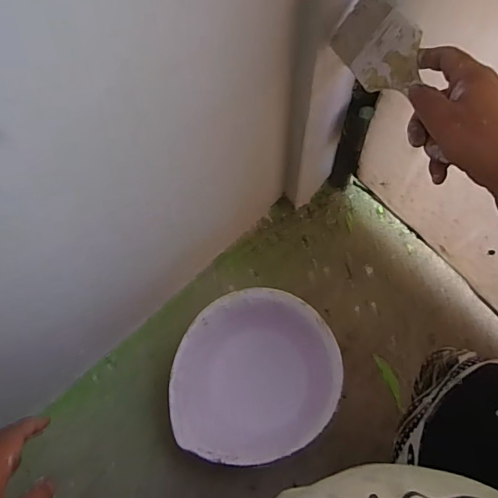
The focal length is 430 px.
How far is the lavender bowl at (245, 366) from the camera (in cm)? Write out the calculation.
Edges: (256, 287), (256, 466)
Actual size: about 26.9 cm
Size in pixels = 466 - 287 = 179 px
Depth = focal length * actual size / size in pixels = 430 * 26.9 / 179 = 64.6 cm
